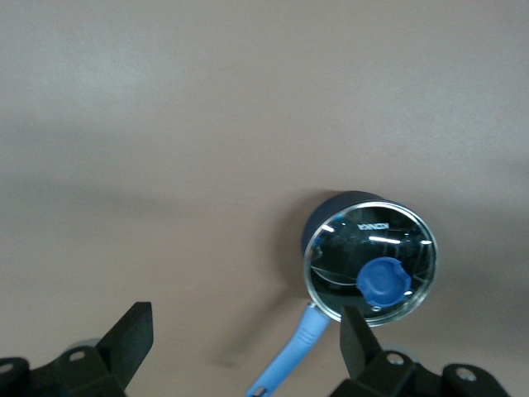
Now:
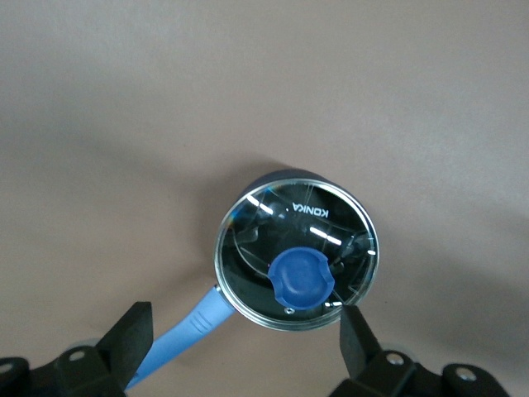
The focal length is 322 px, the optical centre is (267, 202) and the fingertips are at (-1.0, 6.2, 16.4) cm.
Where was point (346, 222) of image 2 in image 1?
[400, 225]
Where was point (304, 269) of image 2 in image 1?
[382, 273]
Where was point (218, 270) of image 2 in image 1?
[311, 291]
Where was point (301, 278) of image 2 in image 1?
[381, 281]
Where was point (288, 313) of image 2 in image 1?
[375, 310]
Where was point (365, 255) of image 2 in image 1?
[421, 246]
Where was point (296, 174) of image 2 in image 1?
[351, 198]
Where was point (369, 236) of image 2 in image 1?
[422, 231]
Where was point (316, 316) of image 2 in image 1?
[397, 307]
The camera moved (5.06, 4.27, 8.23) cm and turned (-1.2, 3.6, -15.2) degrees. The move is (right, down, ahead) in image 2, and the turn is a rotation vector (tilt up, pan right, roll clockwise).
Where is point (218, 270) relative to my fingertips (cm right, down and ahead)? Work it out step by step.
Same point in image 1: (311, 291)
Lens distortion: small
Without the rotation = (311, 291) rotated by (1.2, -3.6, 15.2) degrees = (267, 289)
Shift in x = 267 - 218 = 49 px
Pixels from centre = 267 - 267 = 0 px
Depth = (focal length · move right - pixels from centre · move ahead) / shift = (322 · 5.06 - 0 · 8.23) / 49 = (1629.32 - 0) / 49 = 1629.32 / 49 = 33.3 cm
Right of the camera = (x - centre x) · depth / focal length = (218 - 267) · 33.3 / 322 = -5.1 cm
Down from the camera = (y - centre y) · depth / focal length = (270 - 202) · 33.3 / 322 = 7.0 cm
From the fingertips = (right, down, depth) - fingertips = (-5.1, 7.0, 33.3) - (-1.0, 6.2, 16.4) = (-4.1, 0.8, 16.9) cm
Would closing now pinch that exact spot? no
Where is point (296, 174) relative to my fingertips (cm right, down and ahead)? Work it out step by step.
Same point in image 1: (351, 198)
Lens distortion: small
Without the rotation = (351, 198) rotated by (1.2, -3.6, 15.2) degrees = (329, 211)
Shift in y = 211 - 174 = 37 px
Pixels from centre = 211 - 202 = 9 px
Depth = (focal length · move down - pixels from centre · move ahead) / shift = (322 · 4.27 - 9 · 8.23) / 37 = (1374.94 - 74.07) / 37 = 1300.87 / 37 = 35.2 cm
Right of the camera = (x - centre x) · depth / focal length = (296 - 267) · 35.2 / 322 = 3.2 cm
Down from the camera = (y - centre y) · depth / focal length = (174 - 202) · 35.2 / 322 = -3.1 cm
From the fingertips = (right, down, depth) - fingertips = (3.2, -3.1, 35.2) - (-1.0, 6.2, 16.4) = (4.2, -9.3, 18.8) cm
Would closing now pinch that exact spot? no
